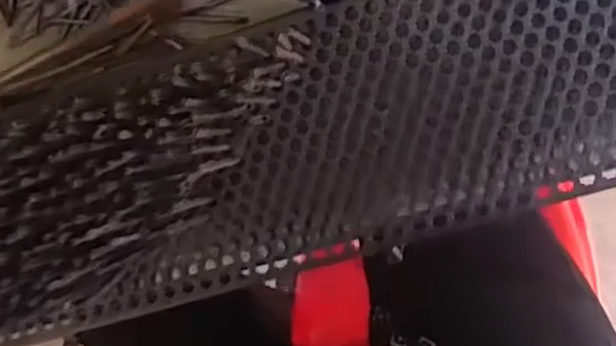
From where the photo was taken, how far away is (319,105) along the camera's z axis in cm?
38.9

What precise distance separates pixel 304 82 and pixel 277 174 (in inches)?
2.15

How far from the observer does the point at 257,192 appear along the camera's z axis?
0.404 m

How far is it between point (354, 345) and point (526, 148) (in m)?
0.377

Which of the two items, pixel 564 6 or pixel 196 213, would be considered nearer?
pixel 564 6

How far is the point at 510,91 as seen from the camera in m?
0.361

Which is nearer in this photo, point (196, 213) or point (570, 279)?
point (196, 213)

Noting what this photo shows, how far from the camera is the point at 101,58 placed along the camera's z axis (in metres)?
0.470

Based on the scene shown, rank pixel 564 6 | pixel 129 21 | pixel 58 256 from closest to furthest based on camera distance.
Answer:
pixel 564 6, pixel 58 256, pixel 129 21

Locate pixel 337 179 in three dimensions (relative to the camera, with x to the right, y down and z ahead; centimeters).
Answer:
(1.8, 0.2, 39.4)

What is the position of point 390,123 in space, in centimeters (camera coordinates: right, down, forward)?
(4.6, -2.8, 38.0)

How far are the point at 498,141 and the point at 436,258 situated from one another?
17.9cm

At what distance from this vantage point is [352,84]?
38.2 centimetres

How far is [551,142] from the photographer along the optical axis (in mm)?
363

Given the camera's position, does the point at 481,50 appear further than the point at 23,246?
No

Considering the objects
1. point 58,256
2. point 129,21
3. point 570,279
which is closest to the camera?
point 58,256

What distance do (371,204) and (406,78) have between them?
74 millimetres

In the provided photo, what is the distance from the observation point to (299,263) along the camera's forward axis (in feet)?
1.357

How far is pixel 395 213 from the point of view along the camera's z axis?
39.0 centimetres

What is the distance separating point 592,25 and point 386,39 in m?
0.109

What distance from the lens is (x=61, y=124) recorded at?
1.240 ft

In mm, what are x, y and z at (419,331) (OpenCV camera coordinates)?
(85, 117, 537)

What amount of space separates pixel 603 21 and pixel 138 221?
0.268 meters
